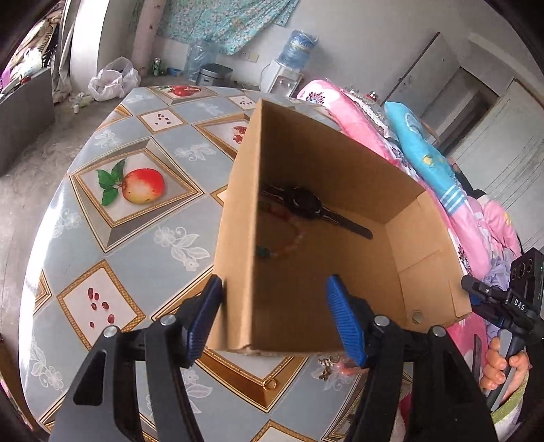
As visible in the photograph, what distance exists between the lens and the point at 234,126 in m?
0.331

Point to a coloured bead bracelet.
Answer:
(289, 241)

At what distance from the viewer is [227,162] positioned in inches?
10.82

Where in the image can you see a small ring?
(270, 384)

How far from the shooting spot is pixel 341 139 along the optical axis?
0.224m

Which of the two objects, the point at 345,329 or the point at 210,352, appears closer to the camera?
the point at 345,329

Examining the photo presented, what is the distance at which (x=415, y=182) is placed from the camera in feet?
0.867

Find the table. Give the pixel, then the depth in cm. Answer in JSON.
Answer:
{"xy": [136, 238], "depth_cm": 17.0}

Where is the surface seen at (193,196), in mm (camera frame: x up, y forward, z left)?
(37, 224, 89)

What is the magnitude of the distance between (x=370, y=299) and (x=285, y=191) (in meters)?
0.183

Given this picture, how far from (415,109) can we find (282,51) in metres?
1.973

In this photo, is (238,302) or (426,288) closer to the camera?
(238,302)

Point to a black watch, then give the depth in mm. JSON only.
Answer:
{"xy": [306, 204], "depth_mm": 271}

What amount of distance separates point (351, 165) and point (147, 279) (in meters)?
0.267

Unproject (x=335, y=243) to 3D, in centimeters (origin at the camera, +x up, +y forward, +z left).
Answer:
(-2.0, 26.9, -8.4)

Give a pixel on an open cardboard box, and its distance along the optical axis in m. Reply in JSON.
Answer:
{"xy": [425, 258], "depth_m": 0.254}

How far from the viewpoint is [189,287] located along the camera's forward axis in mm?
171

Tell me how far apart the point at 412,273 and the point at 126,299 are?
1.211 feet

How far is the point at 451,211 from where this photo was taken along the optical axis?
54.9 centimetres

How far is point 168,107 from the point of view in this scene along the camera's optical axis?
291 mm

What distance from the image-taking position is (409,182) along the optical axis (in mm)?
265

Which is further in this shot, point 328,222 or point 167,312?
point 328,222
